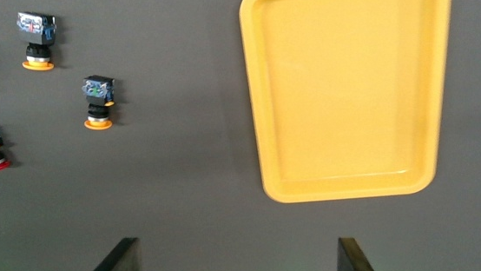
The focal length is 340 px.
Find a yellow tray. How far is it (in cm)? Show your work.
Location: (344, 48)
Opposite edges: (251, 98), (444, 74)
Size in the image = √((444 - 251)² + (98 - 74)²) = 194 px
True size ≈ 26.7 cm
Distance = focal length · true size / size in the image = 340 · 26.7 / 194 = 46.8 cm
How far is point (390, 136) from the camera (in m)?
0.523
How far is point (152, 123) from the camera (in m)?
0.543
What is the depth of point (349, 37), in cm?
46.7
